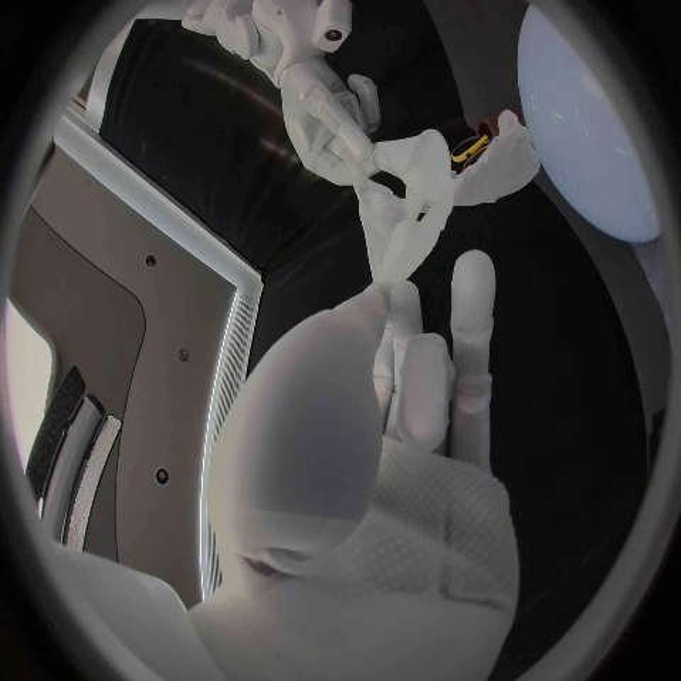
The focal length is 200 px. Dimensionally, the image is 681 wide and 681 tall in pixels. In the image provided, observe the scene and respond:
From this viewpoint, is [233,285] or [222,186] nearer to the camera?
[222,186]

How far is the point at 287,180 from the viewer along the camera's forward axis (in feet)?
3.156

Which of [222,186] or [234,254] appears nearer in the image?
[222,186]

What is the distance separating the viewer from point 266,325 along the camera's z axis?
126.5 cm

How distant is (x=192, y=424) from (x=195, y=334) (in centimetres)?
45.0

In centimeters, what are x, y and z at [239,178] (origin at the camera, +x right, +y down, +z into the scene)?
(-62.8, -79.4, 90.9)

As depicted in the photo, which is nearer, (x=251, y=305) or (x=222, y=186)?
(x=222, y=186)

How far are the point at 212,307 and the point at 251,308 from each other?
1.034 ft

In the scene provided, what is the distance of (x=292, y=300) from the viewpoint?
44.65 inches

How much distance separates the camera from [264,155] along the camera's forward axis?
0.833 meters

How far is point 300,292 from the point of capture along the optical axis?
1107 millimetres

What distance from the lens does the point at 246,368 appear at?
1259 millimetres

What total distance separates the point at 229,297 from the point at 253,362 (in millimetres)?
432

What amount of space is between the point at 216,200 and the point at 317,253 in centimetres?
77.3

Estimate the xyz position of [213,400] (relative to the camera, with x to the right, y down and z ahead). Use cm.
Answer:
(-81.1, 29.9, 102.9)

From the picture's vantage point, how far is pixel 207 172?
83.8 cm

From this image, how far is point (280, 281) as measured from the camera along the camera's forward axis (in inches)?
52.19

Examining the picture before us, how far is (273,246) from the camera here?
4.362ft

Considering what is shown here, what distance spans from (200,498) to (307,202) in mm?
1609

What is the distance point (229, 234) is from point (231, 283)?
304 millimetres

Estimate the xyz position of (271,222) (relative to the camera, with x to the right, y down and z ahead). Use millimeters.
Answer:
(-485, -654, 1171)
